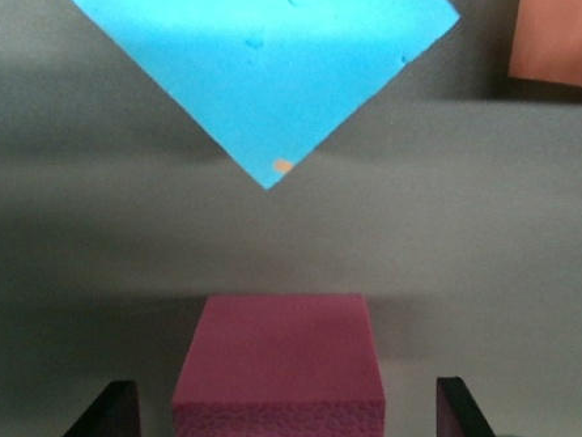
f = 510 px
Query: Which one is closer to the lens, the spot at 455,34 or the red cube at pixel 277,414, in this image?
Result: Out of the spot at 455,34 and the red cube at pixel 277,414, closest to the camera is the red cube at pixel 277,414.
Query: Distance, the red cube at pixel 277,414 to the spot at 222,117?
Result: The red cube at pixel 277,414 and the spot at 222,117 are 0.081 metres apart.
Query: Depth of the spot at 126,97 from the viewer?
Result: Looking through the camera, the spot at 126,97 is about 0.169 metres away.
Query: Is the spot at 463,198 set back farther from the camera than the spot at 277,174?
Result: Yes
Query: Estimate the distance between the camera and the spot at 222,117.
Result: From the viewpoint of this photo, the spot at 222,117 is 0.113 metres away.
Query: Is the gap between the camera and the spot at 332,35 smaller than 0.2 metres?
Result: Yes
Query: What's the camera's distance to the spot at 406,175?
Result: The scene depth at the spot at 406,175 is 0.177 metres.
